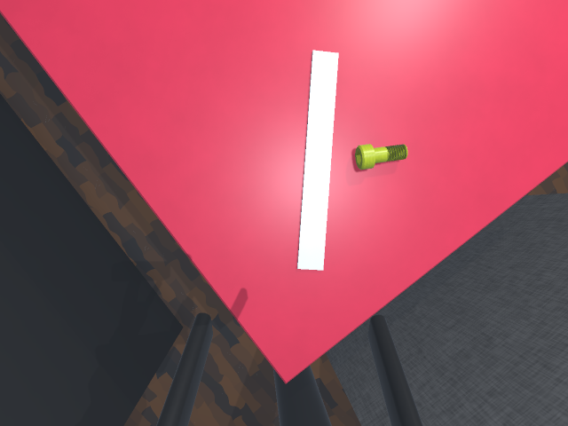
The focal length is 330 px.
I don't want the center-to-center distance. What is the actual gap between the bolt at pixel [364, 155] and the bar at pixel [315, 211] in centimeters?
2.4
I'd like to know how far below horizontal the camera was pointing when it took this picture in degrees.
85
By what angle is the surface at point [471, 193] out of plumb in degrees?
90
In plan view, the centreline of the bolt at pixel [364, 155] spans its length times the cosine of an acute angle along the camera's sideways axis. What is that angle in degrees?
8
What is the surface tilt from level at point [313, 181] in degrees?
0
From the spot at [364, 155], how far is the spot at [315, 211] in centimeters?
7.4
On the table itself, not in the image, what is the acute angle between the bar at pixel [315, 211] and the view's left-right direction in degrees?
86
